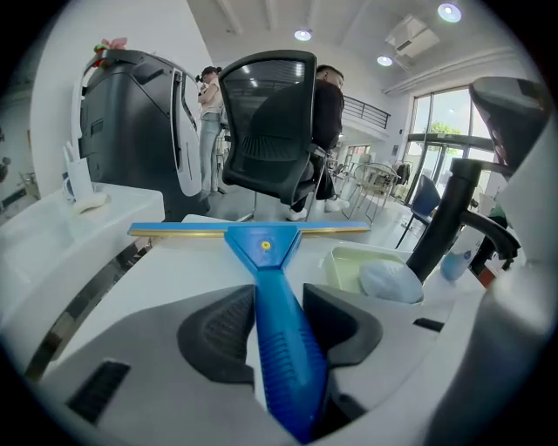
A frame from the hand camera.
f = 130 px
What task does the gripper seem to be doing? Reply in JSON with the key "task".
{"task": "holding a blue squeegee, perhaps to wipe a surface"}
From where this photo was taken, how far away is the office chair at pixel (270, 131) (centimetres)?
53.3
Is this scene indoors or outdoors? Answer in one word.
Indoors
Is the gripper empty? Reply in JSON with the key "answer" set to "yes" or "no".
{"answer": "no"}
